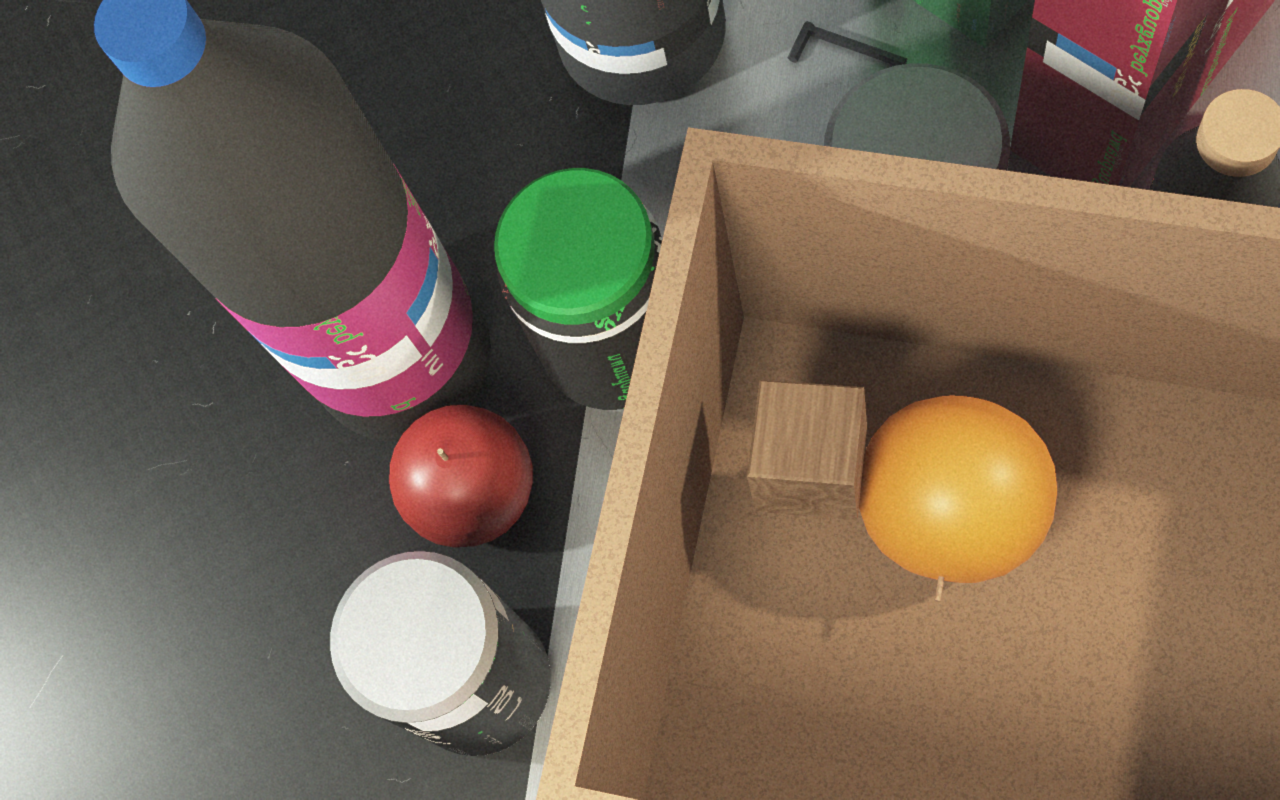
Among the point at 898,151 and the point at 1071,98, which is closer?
the point at 1071,98

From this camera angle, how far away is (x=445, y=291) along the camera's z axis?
0.730m

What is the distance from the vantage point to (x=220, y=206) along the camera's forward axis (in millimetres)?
577

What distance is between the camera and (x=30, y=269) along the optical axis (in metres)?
0.863

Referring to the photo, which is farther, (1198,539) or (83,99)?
(83,99)

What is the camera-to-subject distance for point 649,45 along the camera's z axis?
0.787 metres

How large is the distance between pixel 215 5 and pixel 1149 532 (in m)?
0.541

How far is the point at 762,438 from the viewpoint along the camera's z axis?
0.683 meters

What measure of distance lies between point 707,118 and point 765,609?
24.6 centimetres

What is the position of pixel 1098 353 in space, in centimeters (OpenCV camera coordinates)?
(20.1, -2.0, 74.8)

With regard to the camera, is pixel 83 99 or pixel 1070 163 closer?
pixel 1070 163

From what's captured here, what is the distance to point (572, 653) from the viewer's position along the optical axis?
59.2cm

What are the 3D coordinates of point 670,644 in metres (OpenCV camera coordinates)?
(0.013, 0.106, 0.742)

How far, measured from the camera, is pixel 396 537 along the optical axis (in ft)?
2.605

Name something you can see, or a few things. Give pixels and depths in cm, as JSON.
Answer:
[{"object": "block", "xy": [808, 449], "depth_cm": 67.8}, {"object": "jar", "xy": [580, 278], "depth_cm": 68.5}]

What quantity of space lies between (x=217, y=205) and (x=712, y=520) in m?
0.289

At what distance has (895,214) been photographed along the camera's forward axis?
0.655 meters

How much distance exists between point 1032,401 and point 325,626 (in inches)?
13.32
